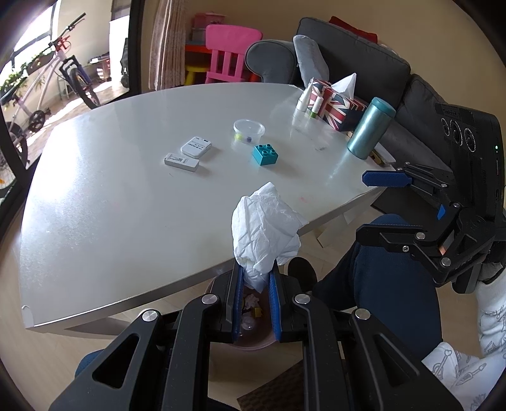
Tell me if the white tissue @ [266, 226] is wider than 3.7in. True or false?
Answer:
false
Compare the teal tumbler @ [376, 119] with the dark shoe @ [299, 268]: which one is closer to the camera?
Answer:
the teal tumbler
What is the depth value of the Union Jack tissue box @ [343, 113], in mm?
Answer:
440mm
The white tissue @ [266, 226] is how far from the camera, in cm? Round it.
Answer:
11cm
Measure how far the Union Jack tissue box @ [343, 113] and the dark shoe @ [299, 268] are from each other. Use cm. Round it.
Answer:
54cm
